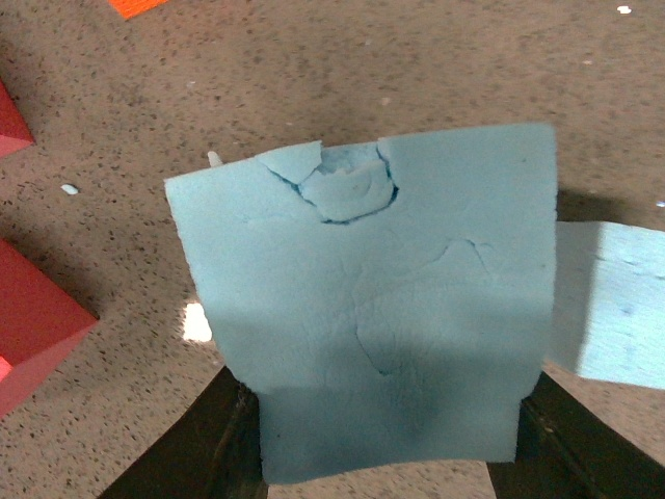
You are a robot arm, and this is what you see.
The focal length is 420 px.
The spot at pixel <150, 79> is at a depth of 19.2 cm.
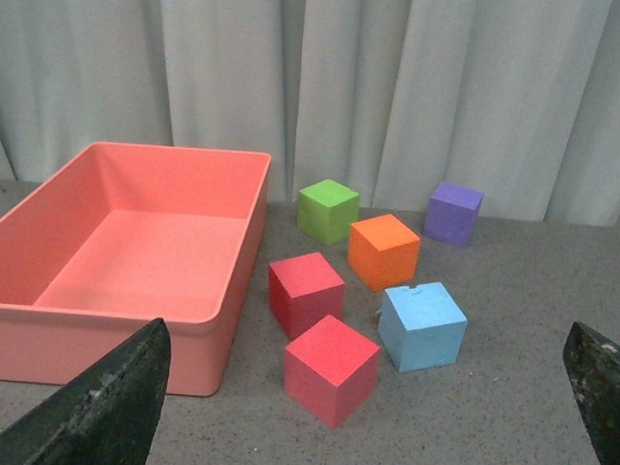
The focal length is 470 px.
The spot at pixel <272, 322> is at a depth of 50.8 cm.
